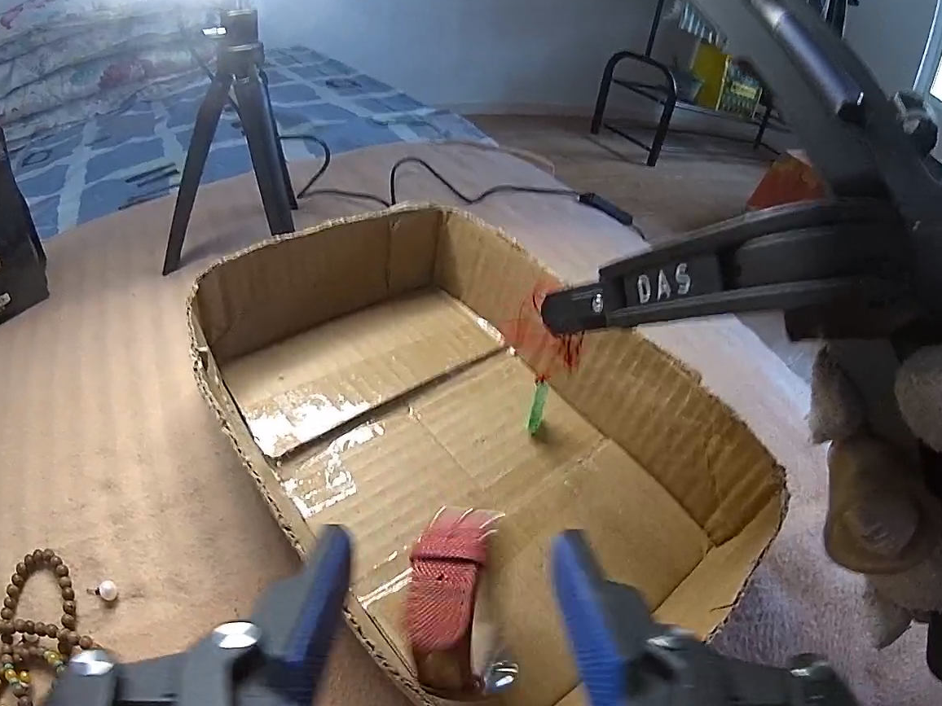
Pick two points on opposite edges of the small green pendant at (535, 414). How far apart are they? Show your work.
Real size ≈ 3.0 cm
Endpoints: (531, 435), (543, 381)
Size in the image = sqrt((543 - 531)^2 + (435 - 381)^2) = 55 px
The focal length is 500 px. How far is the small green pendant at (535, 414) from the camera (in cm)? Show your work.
Depth = focal length * real size / size in the image = 500 * 3.0 / 55 = 27.3 cm
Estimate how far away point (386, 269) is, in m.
0.30
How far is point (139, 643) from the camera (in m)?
0.17
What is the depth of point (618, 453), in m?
0.25
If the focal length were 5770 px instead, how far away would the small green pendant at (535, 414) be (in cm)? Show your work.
Depth = focal length * real size / size in the image = 5770 * 3.0 / 55 = 314.7 cm
